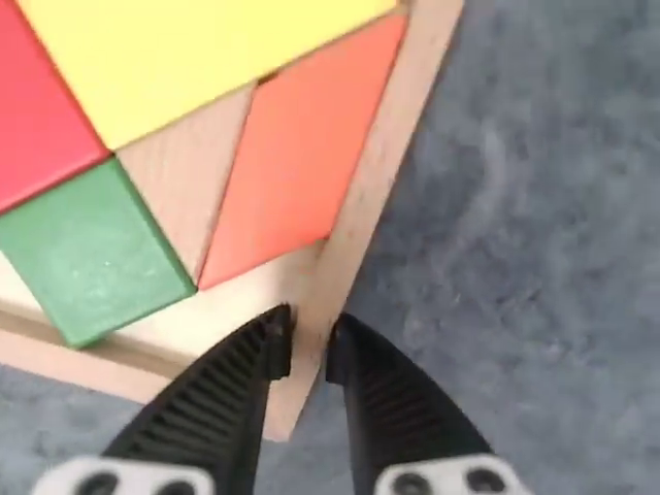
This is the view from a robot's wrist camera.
In camera coordinates, the wooden tray at x=370, y=175 has a depth of 10.9 centimeters.
A string stretched from the point at x=98, y=330 to the wooden tray at x=370, y=175 would measure 7.8 centimeters.
Straight-line distance, the point at x=31, y=113 to the point at x=543, y=263: 12.7 centimeters.
The point at x=98, y=330 is at a depth of 11.8 centimeters.
